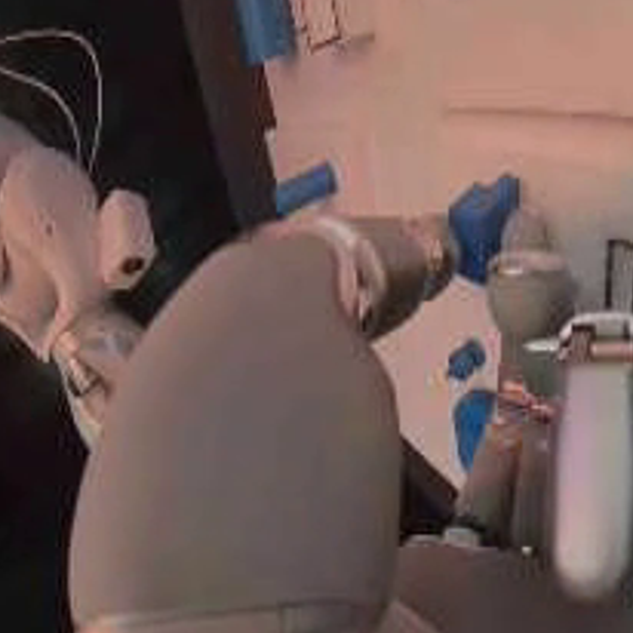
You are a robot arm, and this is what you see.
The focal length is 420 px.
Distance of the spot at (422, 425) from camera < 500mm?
yes
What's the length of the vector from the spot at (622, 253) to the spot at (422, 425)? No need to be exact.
Somewhere around 217mm.
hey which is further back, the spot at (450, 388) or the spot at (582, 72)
It would be the spot at (450, 388).
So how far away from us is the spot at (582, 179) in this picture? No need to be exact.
It's about 110mm away.
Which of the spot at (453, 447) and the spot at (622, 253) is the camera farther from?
That's the spot at (453, 447).
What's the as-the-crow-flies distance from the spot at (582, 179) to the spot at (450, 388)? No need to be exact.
roughly 152mm
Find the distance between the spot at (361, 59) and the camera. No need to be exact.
The spot at (361, 59) sits about 194mm away.
